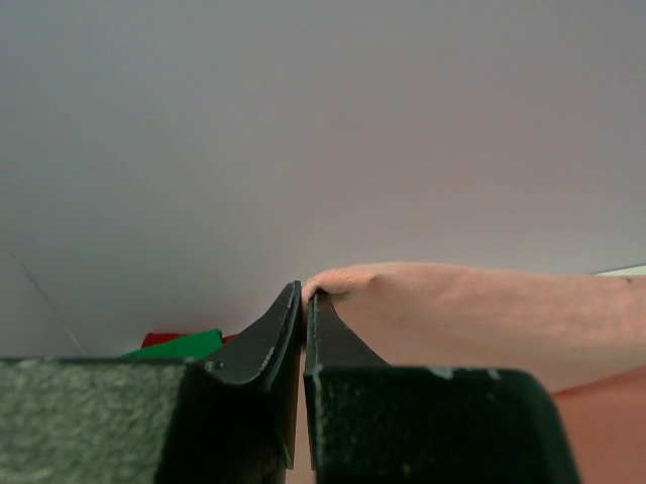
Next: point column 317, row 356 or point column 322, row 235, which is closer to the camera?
point column 317, row 356

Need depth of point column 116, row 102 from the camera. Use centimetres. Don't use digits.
forty-three centimetres

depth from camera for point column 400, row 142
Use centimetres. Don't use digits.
fifty-one centimetres

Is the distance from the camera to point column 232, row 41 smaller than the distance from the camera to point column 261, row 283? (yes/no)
yes

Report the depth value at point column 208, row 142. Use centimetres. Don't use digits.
forty-seven centimetres

